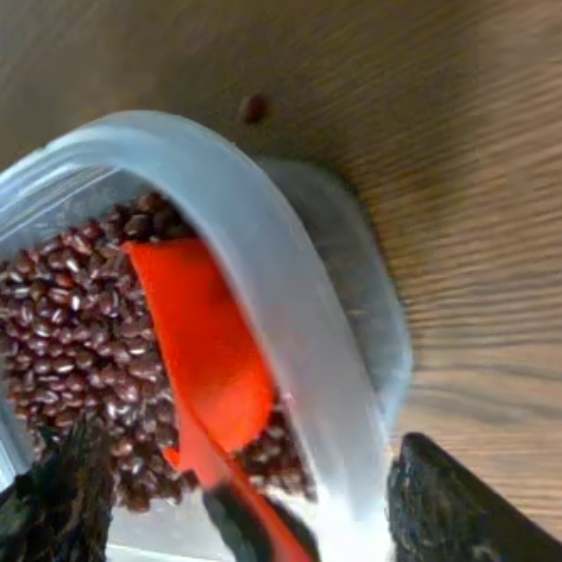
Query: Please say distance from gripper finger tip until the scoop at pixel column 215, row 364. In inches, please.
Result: 1.2 inches
